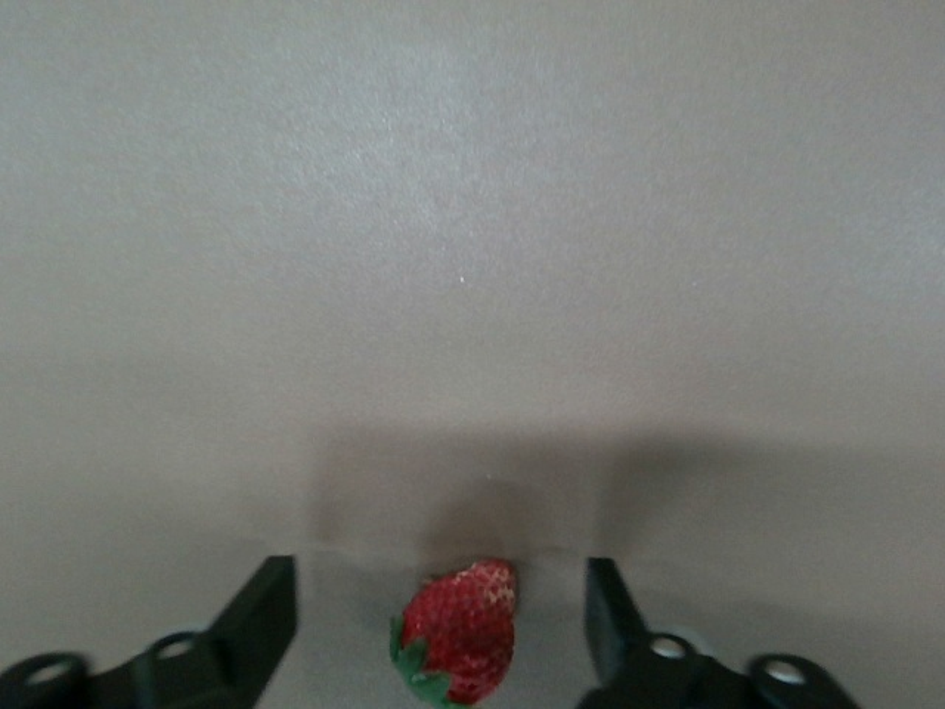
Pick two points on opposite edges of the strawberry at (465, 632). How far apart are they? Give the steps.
Physical span: about 3.1 cm
Opposite edges: (391, 629), (513, 635)
Apparent span = sqrt((513 - 391)^2 + (635 - 629)^2) = 122 px
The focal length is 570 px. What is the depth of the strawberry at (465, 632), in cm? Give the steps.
Depth = focal length * physical span / apparent span = 570 * 3.1 / 122 = 14.5 cm
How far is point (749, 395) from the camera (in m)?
0.147
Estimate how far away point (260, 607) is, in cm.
12.9
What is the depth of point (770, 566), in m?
0.149
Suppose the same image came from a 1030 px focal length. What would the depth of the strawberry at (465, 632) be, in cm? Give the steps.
Depth = focal length * physical span / apparent span = 1030 * 3.1 / 122 = 26.2 cm
